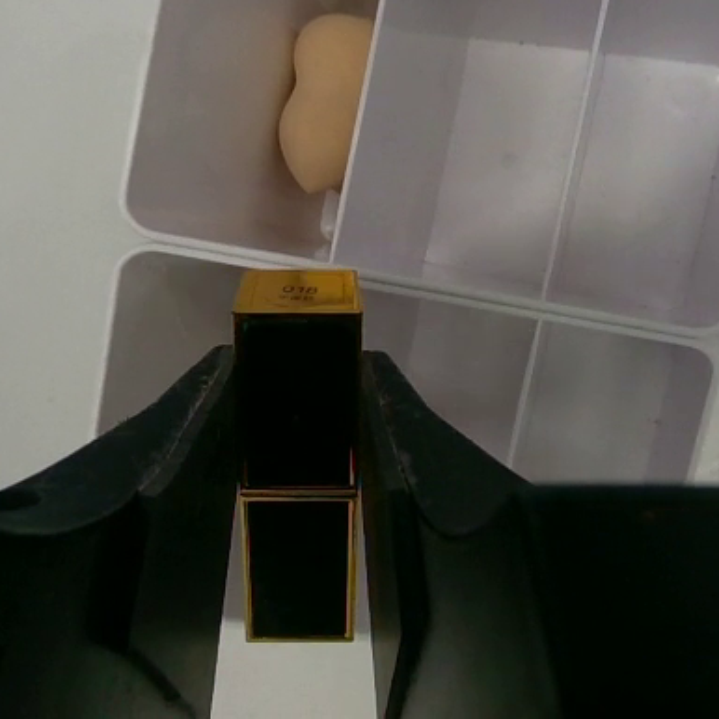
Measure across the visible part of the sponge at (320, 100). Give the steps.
Actual size ≈ 5.5 cm
Edge pixels: (303, 189), (338, 14)
Size in the image = √((338 - 303)² + (189 - 14)²) = 178 px
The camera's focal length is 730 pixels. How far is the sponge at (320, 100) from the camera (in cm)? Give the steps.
Distance from the camera = focal length × actual size / size in the image = 730 × 5.5 / 178 = 22.6 cm
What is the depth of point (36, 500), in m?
0.073
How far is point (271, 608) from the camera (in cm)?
14.4
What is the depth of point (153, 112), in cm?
17.6
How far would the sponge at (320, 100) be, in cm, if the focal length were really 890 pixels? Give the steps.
Distance from the camera = focal length × actual size / size in the image = 890 × 5.5 / 178 = 27.5 cm
